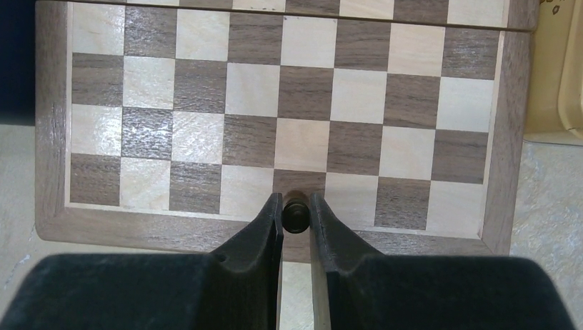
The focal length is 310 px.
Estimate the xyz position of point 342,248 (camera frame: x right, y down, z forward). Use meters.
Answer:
(0.014, 0.022, 0.082)

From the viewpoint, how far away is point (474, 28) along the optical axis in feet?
0.565

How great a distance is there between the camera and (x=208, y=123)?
0.183 m

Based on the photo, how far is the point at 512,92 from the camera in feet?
0.566

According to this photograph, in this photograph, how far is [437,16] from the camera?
6.79 inches

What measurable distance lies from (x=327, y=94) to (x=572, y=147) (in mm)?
168

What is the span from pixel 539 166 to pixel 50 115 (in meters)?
0.310

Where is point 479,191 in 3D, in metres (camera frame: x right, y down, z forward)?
(0.110, 0.016, 0.177)

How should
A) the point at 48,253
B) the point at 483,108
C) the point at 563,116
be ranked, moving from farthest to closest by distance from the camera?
the point at 48,253
the point at 483,108
the point at 563,116

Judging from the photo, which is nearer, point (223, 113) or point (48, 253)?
point (223, 113)

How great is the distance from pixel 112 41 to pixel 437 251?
0.227 m

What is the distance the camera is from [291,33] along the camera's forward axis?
17.7cm

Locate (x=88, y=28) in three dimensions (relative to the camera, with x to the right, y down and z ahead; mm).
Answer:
(-118, -80, 183)

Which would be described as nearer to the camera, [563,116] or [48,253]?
[563,116]

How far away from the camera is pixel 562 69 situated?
15.3cm

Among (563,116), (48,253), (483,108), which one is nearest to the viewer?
(563,116)

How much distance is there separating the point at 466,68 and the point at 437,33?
2.6 cm

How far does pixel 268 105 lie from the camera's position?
0.592 ft

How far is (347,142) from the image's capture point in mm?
179

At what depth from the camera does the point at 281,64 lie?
7.03 inches

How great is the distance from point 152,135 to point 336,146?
0.108 metres

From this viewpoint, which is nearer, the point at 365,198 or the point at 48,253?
the point at 365,198

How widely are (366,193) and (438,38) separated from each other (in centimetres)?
9.7
